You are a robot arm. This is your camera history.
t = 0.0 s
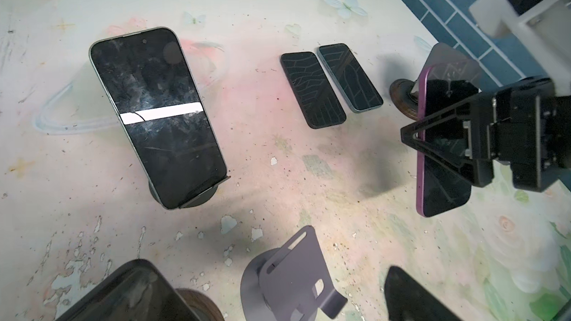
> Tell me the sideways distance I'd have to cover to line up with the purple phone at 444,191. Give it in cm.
right: 19
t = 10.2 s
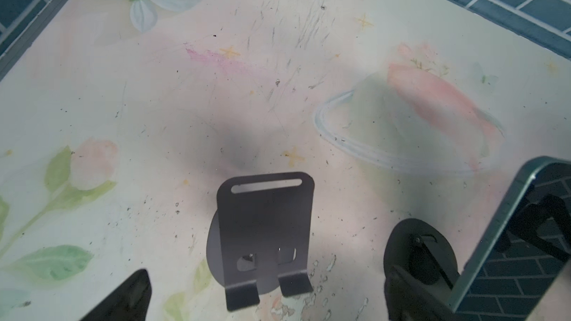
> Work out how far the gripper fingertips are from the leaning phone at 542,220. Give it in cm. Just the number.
18
